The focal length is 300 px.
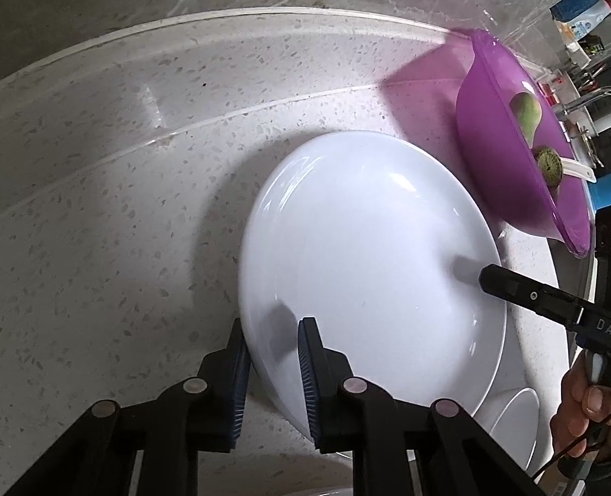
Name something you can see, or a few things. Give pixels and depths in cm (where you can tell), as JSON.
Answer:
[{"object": "white speckled counter", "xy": [63, 231], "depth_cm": 14.0}, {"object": "large white plate", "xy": [363, 256]}]

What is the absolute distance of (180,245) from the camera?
0.170 meters

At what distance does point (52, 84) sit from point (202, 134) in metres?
0.109

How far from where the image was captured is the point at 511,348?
0.280 m

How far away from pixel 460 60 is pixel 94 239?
15.77 inches

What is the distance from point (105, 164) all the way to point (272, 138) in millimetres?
118

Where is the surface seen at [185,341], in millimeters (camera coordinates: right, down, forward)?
(-70, 55, 161)

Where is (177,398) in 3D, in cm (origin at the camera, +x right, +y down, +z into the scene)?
(-3.2, 3.9, 6.6)

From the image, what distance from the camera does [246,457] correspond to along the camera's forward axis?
153 millimetres

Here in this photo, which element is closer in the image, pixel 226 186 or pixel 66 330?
pixel 66 330

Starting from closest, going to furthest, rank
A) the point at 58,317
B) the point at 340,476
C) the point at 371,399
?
the point at 371,399 < the point at 58,317 < the point at 340,476

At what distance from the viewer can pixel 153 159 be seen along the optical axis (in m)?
0.171

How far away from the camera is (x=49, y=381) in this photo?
11.9cm

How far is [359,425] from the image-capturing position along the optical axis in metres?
0.065

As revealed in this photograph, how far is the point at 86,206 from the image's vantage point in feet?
0.486

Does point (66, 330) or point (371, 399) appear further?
point (66, 330)

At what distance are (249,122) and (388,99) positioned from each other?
15.3cm

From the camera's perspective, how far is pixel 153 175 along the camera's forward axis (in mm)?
169
